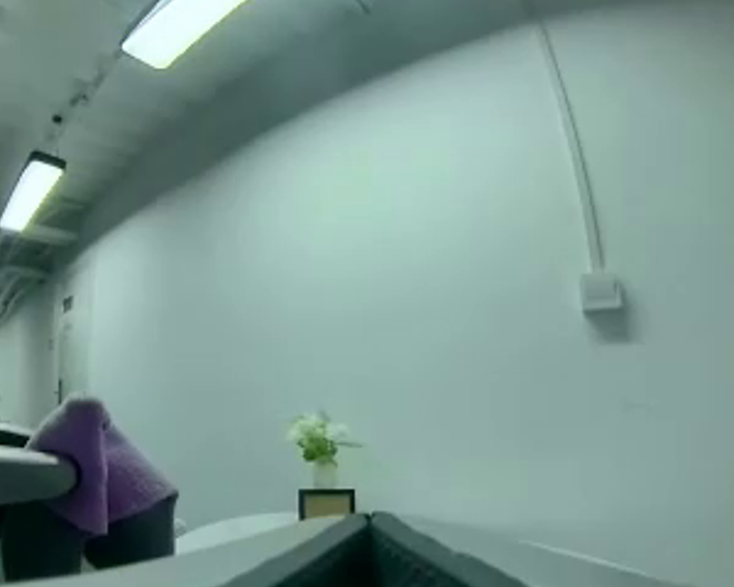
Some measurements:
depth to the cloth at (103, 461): 7.8 in
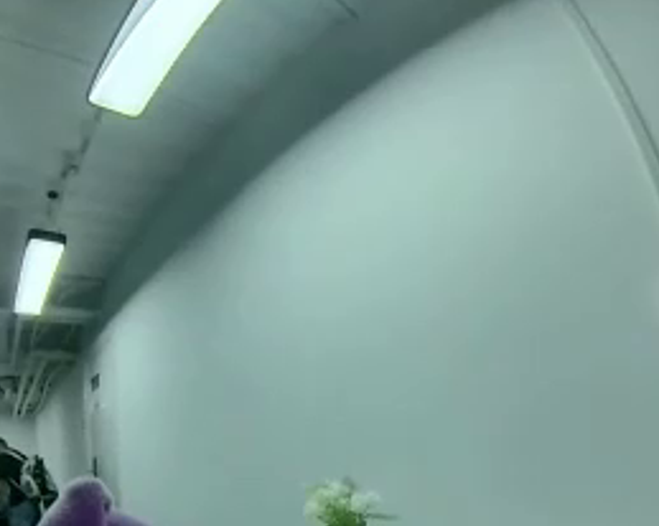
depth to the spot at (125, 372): 88.2 in
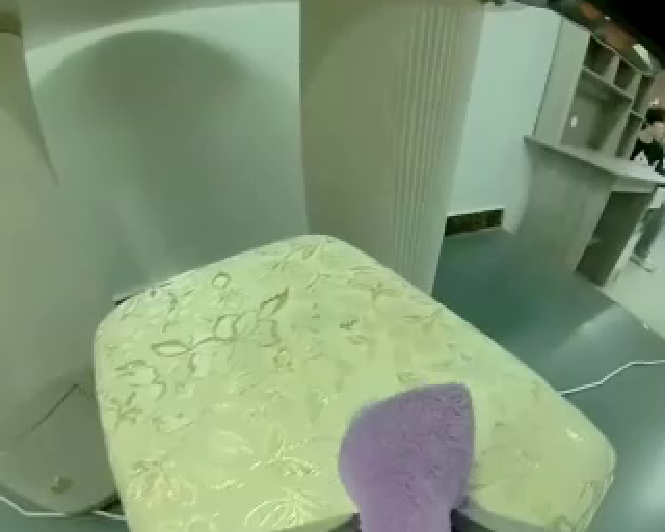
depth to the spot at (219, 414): 6.1 in
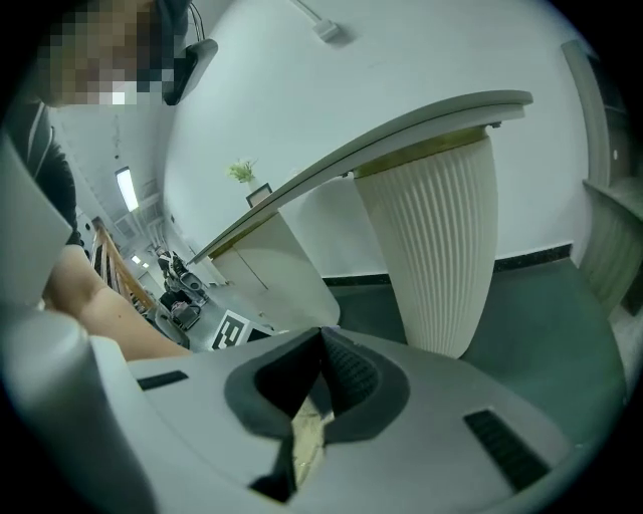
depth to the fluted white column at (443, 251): 8.6 in
